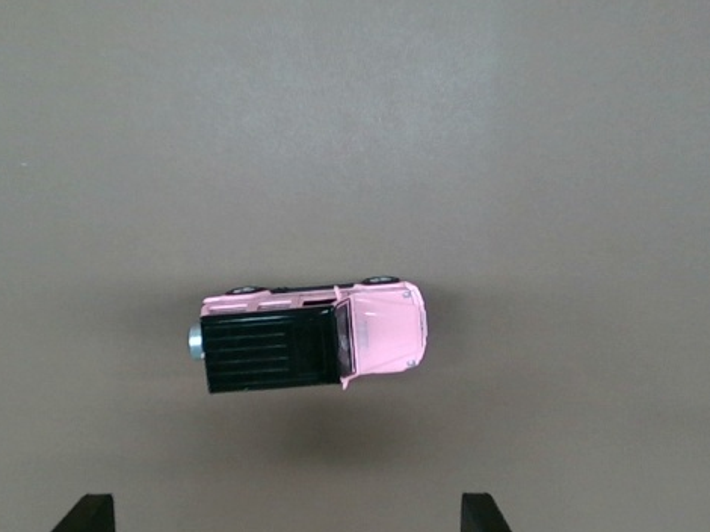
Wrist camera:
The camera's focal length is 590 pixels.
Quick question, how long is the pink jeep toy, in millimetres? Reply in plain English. Maybe 131 mm.
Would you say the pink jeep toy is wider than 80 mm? No
